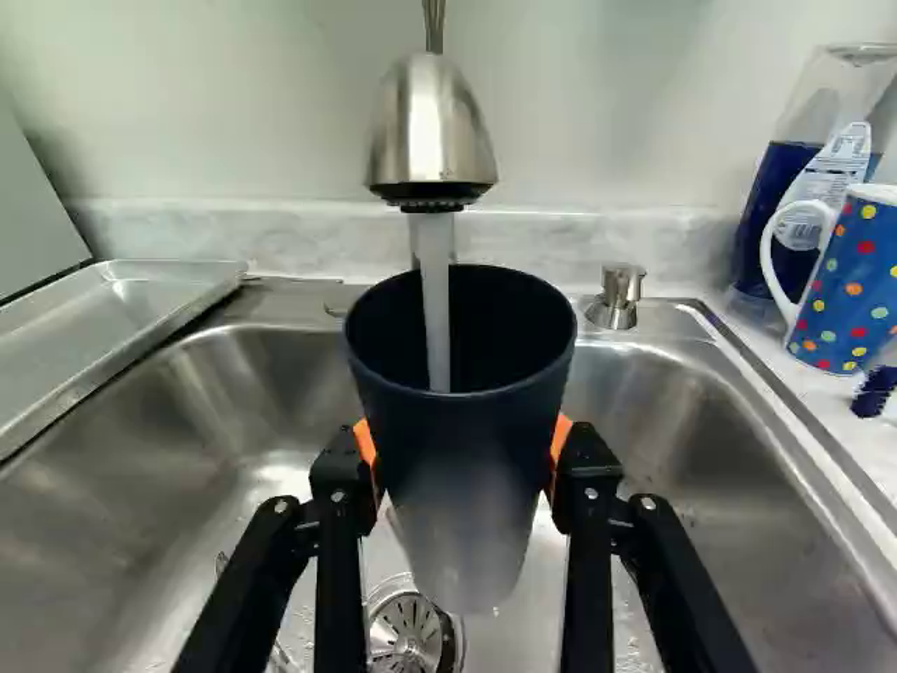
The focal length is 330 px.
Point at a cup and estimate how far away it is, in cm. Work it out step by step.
Location: (843, 321)
Edges: (828, 206), (828, 372)
Apparent size = 372 - 206 = 166 px
Actual size ≈ 13.9 cm
Depth = focal length · actual size / apparent size = 330 · 13.9 / 166 = 27.6 cm
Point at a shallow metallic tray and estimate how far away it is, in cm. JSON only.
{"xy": [76, 330], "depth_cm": 34.8}
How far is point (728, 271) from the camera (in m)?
0.398
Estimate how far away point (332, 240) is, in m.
0.429
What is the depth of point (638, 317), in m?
0.360
